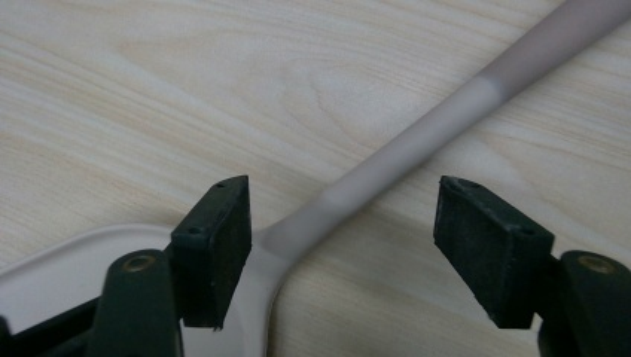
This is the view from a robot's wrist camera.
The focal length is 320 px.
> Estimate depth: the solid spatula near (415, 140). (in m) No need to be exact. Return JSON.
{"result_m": 0.13}
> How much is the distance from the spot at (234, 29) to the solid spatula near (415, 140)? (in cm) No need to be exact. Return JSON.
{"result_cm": 9}
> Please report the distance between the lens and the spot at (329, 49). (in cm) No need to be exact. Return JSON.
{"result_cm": 14}
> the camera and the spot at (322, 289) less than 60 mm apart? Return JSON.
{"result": false}
